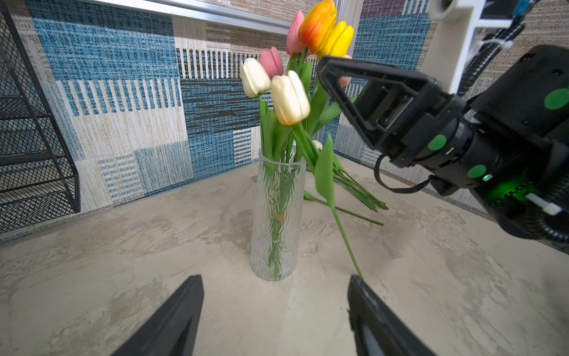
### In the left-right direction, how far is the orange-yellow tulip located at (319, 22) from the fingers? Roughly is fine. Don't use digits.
Right by five centimetres.

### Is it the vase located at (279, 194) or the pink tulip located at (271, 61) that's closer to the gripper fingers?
The vase.

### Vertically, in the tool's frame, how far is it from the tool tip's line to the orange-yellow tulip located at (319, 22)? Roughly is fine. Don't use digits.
Up by twelve centimetres.

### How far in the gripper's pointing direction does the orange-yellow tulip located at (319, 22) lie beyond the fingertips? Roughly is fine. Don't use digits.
Eighteen centimetres.

